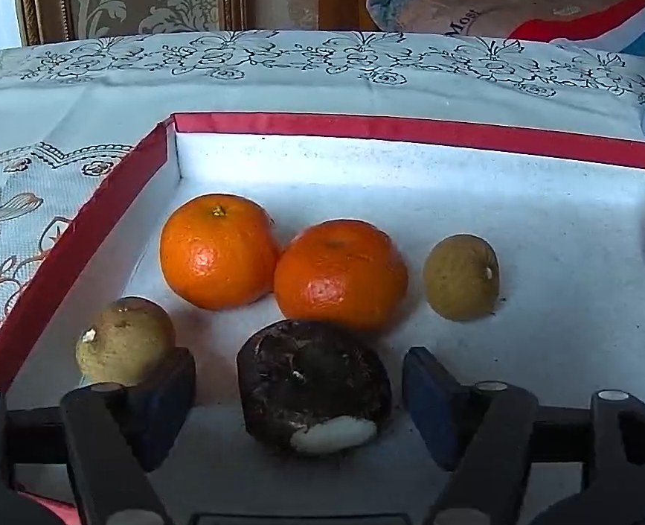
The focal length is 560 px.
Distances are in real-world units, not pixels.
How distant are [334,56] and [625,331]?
1.099 feet

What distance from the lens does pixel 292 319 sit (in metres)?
0.16

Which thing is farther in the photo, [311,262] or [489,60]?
[489,60]

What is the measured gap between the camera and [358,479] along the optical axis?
147 mm

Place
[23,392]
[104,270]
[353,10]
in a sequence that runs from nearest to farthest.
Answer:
1. [23,392]
2. [104,270]
3. [353,10]

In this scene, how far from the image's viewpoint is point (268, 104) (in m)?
0.35

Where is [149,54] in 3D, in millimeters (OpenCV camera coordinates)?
(-152, -181, 449)

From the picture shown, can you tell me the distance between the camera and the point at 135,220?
0.22 meters

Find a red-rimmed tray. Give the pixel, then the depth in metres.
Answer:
[455, 136], 0.254 metres

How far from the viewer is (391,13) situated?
1.01 meters

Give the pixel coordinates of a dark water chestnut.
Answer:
(315, 387)

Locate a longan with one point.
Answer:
(461, 276)

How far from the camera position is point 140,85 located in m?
0.38

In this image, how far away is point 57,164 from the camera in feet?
0.94

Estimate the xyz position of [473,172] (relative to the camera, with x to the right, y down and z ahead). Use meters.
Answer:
(0.073, -0.042, 0.258)

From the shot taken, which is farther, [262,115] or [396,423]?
[262,115]

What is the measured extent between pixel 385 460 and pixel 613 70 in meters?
0.48

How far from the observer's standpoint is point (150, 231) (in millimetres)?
230

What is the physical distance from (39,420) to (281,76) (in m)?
0.35

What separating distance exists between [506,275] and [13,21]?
784 mm
